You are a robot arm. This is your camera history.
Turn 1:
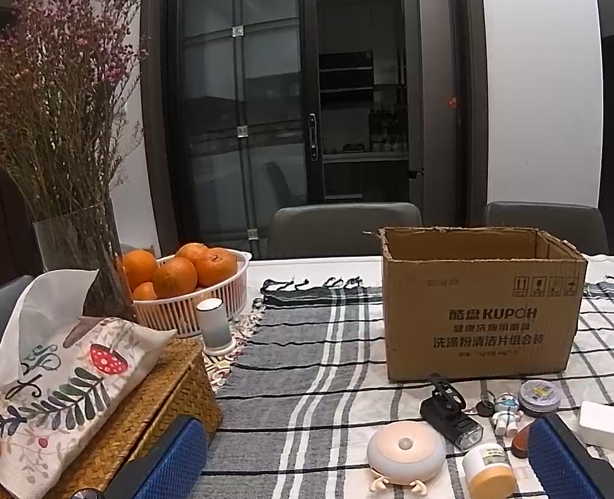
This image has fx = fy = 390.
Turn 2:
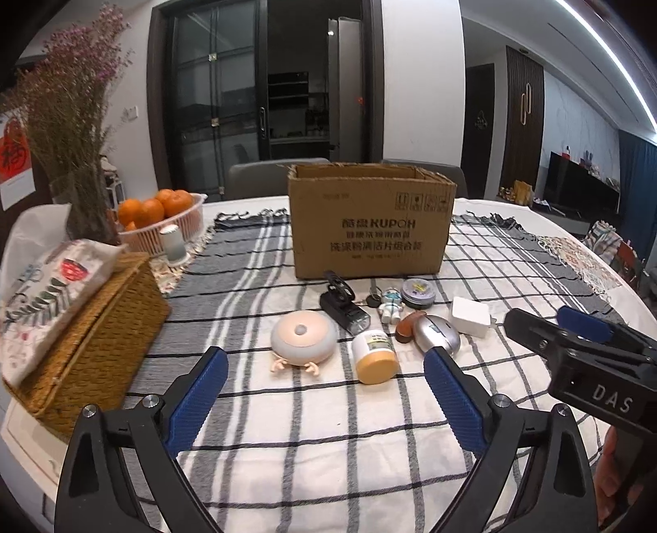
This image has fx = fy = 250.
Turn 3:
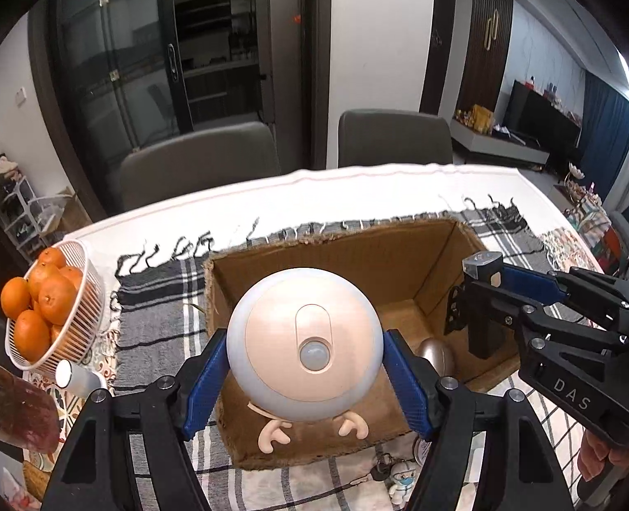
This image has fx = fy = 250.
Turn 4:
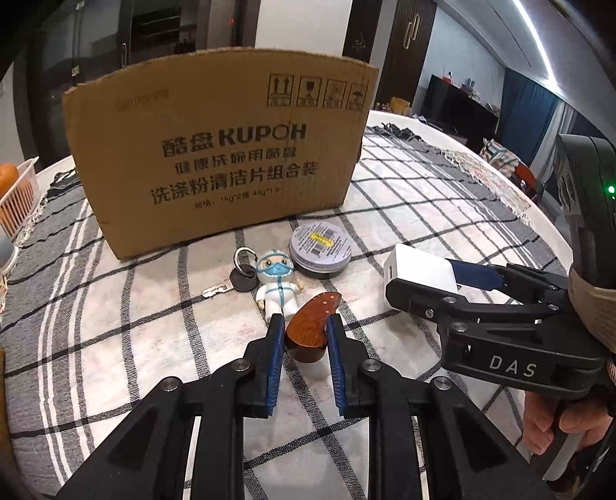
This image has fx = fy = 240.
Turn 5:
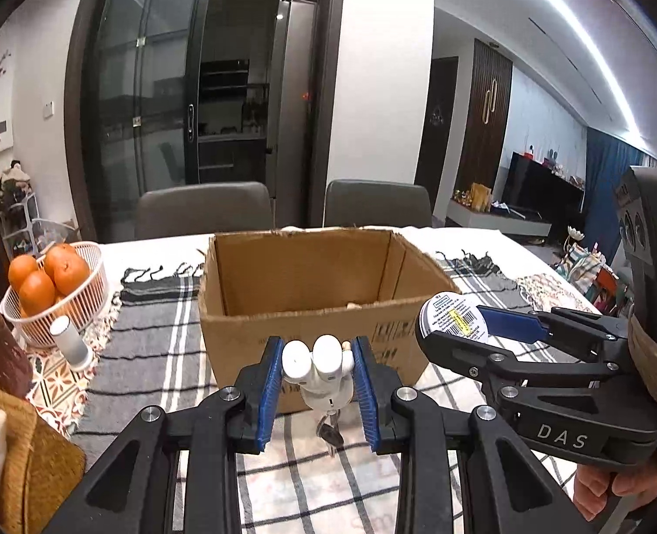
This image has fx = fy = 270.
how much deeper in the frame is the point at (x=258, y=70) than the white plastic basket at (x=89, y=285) Depth difference is 226.9 cm.
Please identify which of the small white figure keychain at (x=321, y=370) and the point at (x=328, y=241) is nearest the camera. It's the small white figure keychain at (x=321, y=370).
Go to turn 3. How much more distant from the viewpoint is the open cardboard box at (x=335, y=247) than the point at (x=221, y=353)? 10.8 cm.
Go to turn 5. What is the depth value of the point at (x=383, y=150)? The point at (x=383, y=150) sits about 146.2 cm away.
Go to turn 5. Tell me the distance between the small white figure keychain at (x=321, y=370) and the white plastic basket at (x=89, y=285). Just about 42.8 cm.
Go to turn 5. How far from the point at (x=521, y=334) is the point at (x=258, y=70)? Just about 359.1 cm.
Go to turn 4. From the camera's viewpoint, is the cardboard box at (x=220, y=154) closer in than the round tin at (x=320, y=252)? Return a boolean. true
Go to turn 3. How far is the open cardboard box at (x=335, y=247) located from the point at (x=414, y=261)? 10.3 cm
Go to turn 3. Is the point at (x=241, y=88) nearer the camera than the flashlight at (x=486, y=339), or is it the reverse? Closer: the flashlight at (x=486, y=339)
